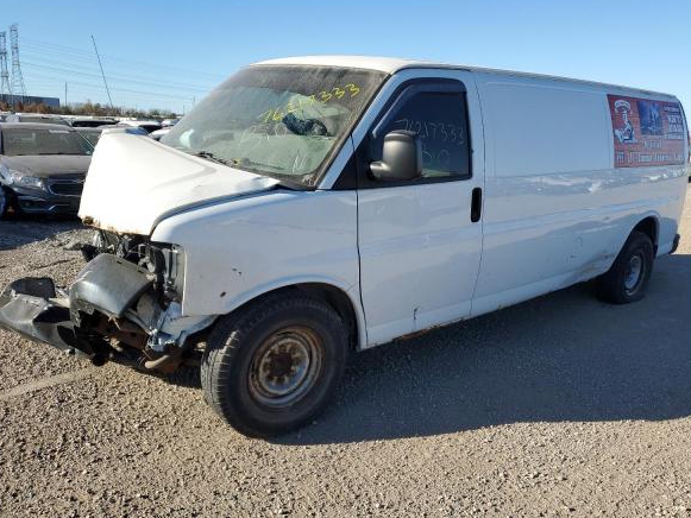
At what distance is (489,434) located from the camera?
3781 mm

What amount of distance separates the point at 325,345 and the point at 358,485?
849 mm

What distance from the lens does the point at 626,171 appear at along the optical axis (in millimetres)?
5983

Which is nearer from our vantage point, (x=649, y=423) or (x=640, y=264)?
(x=649, y=423)

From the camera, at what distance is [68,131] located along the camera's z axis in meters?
11.8

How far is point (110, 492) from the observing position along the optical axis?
3004 mm

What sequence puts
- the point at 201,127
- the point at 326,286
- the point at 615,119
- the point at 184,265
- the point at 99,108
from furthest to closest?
the point at 99,108 > the point at 615,119 > the point at 201,127 > the point at 326,286 > the point at 184,265

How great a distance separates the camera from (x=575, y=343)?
535cm

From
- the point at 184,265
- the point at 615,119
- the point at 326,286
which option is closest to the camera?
the point at 184,265

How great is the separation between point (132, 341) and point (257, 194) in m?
1.14

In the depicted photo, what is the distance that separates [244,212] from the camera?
3.20 meters

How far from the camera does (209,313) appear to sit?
3.20 meters

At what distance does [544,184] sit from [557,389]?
1619 mm

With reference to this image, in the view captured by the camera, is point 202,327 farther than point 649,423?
No

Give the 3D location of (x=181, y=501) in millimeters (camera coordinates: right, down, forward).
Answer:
(-800, 1185, 2976)

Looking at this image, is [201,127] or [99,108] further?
[99,108]

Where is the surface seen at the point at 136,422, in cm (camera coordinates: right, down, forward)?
(-125, 98, 365)

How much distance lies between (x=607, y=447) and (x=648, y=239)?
3732mm

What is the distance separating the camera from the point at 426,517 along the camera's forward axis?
2.97m

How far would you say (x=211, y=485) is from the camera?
3116 millimetres

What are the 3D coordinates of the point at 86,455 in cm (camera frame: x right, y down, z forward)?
(-140, 106, 329)

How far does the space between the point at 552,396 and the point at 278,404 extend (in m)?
2.00

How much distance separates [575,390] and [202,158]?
10.1 ft
